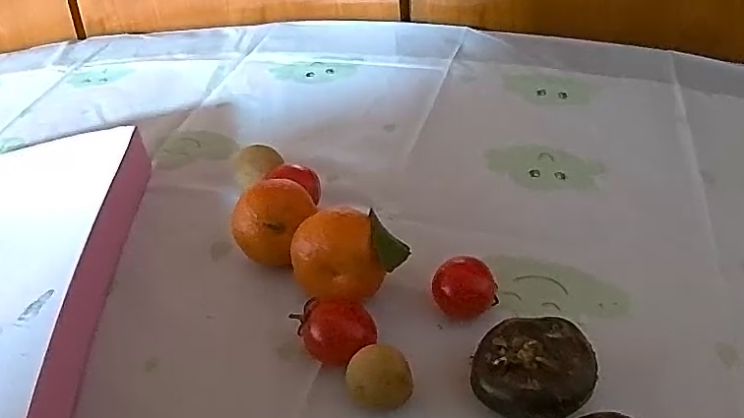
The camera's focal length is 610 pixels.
To bring the pale round fruit at (x=255, y=160) to the pale yellow fruit at (x=378, y=374), is the motion to the right or to the left in the image?
right
Is the pale yellow fruit at (x=378, y=374) thinner than 2 in across?
Yes.
To land on the pale round fruit at (x=255, y=160), should the pale yellow fruit at (x=378, y=374) move up or down on screen?
up
In the wrist camera's frame, what's the left/right, up/down and forward/back translation from the pale yellow fruit at (x=378, y=374) to the red tomato at (x=338, y=328)? Report lengths in inches. Positive means right and up and forward.
[-0.7, 0.6, 0.5]
Compared with 0.62 in, is the red tomato at (x=338, y=328) narrower?
No.
